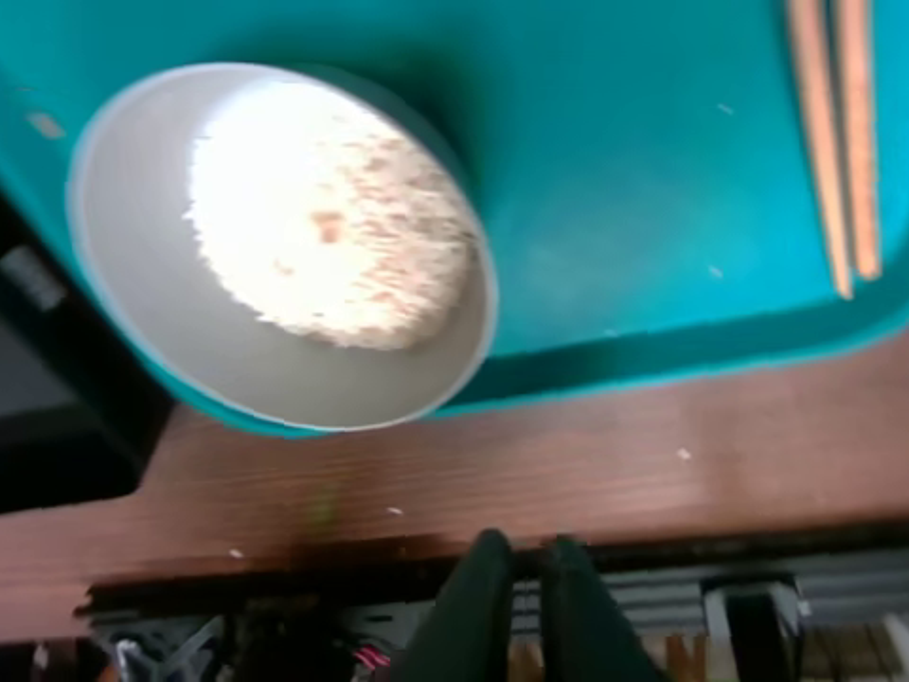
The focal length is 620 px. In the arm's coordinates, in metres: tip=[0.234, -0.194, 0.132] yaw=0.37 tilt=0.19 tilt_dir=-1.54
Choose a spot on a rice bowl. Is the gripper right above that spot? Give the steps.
Rice bowl: pixel (281, 247)
Spot straight below the gripper: (554, 196)
Error right in the image ≈ -0.092 m
Error up in the image ≈ -0.014 m
Image right, in the arm's axes = (cos(yaw), sin(yaw)) = (cos(0.37), sin(0.37)) = (0.932, 0.362)
Image up, in the arm's axes = (-sin(yaw), cos(yaw)) = (-0.362, 0.932)
Move = error right × image right + error up × image up = -0.092 × (0.932, 0.362) + (-0.014) × (-0.362, 0.932) = (-0.081, -0.046) m
New position = tip + move = (0.234, -0.194) + (-0.081, -0.046) = (0.153, -0.240) m
Length of the move = √((-0.081)² + (-0.046)²) = 0.093 m
Lined up (within 0.02 m)? 0.093 ≥ 0.02, so no
